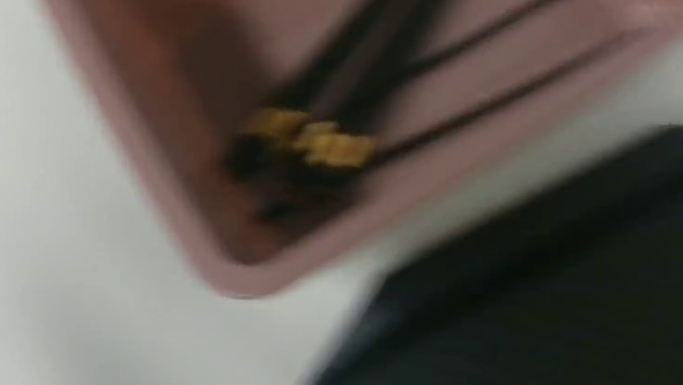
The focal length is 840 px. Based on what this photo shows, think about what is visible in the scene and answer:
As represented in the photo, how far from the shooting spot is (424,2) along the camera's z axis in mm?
501

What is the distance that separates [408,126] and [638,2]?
151 mm

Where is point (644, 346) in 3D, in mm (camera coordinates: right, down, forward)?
(154, 79, 414)

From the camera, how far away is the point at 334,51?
0.50 m

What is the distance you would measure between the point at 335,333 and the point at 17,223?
19.7cm

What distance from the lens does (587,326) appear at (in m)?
0.42

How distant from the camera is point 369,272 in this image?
1.495 ft

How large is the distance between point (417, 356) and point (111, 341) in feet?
0.54

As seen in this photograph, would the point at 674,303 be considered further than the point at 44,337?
No

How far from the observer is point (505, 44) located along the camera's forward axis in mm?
485

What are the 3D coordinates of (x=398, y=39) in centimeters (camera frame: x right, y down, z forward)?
(3.4, -9.1, 49.7)

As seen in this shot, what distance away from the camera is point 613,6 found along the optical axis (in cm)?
47.7

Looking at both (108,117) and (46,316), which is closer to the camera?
(108,117)

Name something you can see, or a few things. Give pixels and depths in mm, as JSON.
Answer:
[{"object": "tray", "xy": [542, 368], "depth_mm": 420}]

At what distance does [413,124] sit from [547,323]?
0.447 ft

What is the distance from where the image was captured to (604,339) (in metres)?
0.42

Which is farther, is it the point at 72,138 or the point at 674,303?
the point at 72,138

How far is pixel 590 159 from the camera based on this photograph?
17.74 inches
